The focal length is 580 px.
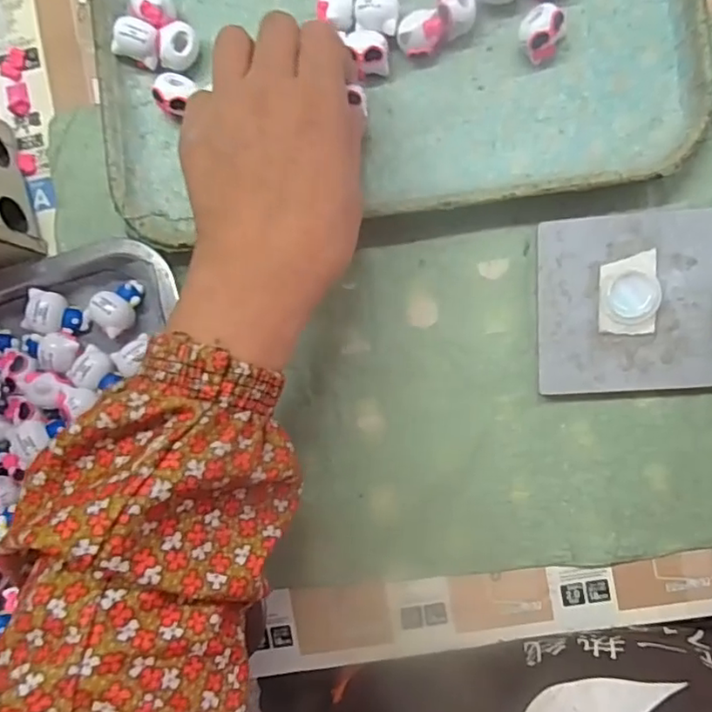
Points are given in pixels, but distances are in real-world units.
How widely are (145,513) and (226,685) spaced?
0.09 metres

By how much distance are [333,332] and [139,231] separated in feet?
0.41

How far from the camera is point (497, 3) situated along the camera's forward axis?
0.33 m

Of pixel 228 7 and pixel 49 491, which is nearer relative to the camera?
pixel 49 491

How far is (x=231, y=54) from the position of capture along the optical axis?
0.29m

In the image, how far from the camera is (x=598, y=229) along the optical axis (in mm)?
315

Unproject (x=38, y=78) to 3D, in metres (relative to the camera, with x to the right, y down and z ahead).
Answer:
(-0.195, -0.172, 0.403)

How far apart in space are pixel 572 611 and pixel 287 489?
0.18 m

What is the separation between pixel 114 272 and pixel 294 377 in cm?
12.8

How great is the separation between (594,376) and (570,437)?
38 millimetres

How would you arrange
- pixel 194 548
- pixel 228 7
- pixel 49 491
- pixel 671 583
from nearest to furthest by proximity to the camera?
pixel 194 548
pixel 49 491
pixel 671 583
pixel 228 7

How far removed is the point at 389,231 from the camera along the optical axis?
351 millimetres

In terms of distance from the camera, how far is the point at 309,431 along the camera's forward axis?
35.7 centimetres

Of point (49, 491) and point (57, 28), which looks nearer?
point (49, 491)

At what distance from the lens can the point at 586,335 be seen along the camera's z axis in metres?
0.32

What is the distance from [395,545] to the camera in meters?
0.34

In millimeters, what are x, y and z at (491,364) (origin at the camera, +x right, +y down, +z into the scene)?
(80, 6, 335)

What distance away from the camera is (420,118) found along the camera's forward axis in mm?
347

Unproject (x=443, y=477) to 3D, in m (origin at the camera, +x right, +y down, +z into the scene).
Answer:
(0.053, 0.073, 0.339)

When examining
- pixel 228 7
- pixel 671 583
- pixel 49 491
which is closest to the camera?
pixel 49 491

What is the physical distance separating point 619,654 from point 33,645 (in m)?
0.26

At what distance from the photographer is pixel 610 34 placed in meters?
0.32

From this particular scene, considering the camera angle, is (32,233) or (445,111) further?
(32,233)
